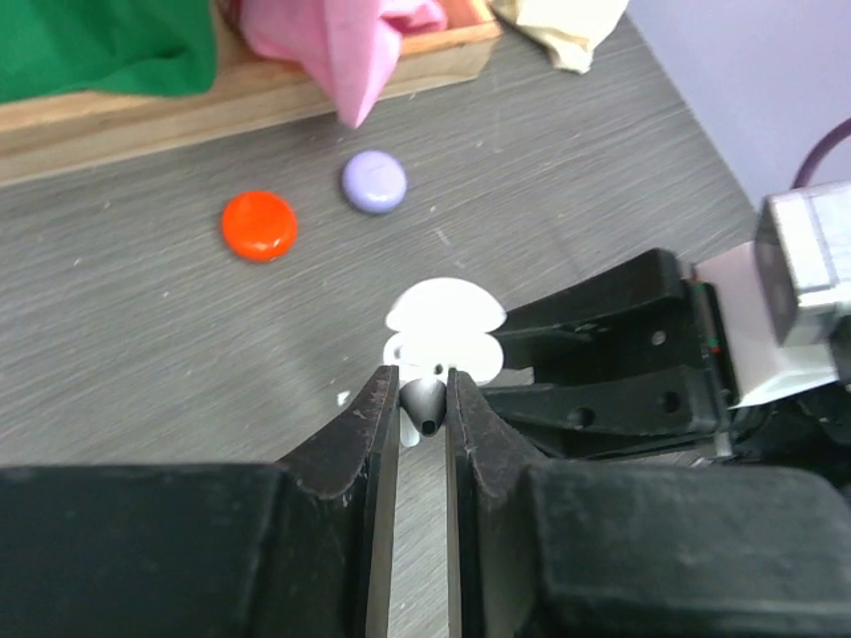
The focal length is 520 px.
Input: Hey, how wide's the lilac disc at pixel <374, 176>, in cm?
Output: 4.7 cm
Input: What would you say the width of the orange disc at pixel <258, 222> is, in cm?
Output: 4.8 cm
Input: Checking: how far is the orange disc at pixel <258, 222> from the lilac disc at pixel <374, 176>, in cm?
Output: 9.4 cm
